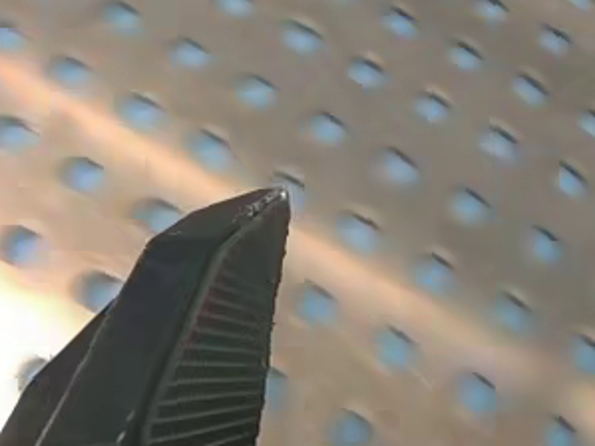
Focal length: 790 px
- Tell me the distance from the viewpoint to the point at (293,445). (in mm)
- The point at (293,445) sits about 142 mm away.
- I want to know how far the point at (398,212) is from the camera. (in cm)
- It's 16.2 cm away.
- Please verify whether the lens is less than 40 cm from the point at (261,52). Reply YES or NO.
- YES
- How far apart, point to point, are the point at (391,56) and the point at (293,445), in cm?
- It comes to 8.6 cm.
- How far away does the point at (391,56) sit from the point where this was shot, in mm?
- 177 mm from the camera.
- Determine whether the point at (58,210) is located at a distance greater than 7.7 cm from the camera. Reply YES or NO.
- YES
